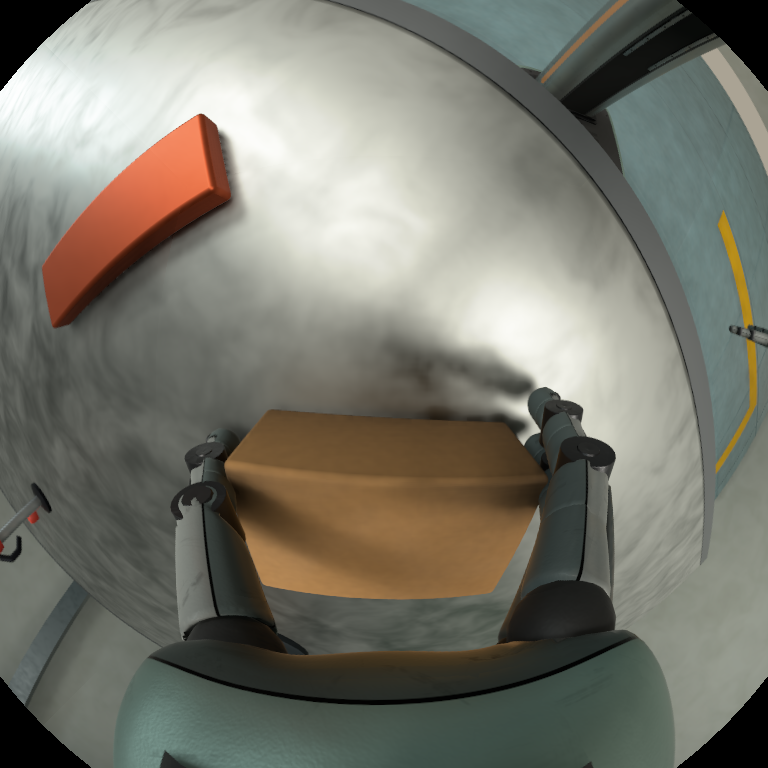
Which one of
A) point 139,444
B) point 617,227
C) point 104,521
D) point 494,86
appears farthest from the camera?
point 104,521

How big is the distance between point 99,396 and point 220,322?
0.416ft

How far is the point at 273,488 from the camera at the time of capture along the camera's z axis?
0.298ft

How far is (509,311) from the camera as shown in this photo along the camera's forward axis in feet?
0.396

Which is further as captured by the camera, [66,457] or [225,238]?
[66,457]

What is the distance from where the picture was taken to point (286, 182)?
101mm

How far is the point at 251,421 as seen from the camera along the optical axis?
13.8 centimetres

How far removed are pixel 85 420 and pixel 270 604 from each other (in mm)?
226

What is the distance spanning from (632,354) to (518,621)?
16.7cm

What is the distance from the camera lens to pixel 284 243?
0.363 feet

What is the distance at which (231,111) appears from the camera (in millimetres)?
85

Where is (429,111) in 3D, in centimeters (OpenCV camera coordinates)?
(2.1, -12.3, 9.0)

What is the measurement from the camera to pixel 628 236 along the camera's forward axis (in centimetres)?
10.6

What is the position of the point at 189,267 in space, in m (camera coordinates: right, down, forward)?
(-0.095, -0.057, 0.112)

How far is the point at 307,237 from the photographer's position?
0.110 m

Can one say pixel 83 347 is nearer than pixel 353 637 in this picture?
Yes

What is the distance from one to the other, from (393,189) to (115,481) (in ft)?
0.930

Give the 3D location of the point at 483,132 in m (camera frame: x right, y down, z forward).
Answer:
(0.046, -0.115, 0.093)

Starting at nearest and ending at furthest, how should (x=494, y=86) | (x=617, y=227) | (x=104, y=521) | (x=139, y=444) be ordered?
(x=494, y=86)
(x=617, y=227)
(x=139, y=444)
(x=104, y=521)

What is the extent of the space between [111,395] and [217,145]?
0.538 ft

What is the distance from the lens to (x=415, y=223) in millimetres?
109

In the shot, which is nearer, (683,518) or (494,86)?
(494,86)

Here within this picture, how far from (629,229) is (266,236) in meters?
0.188
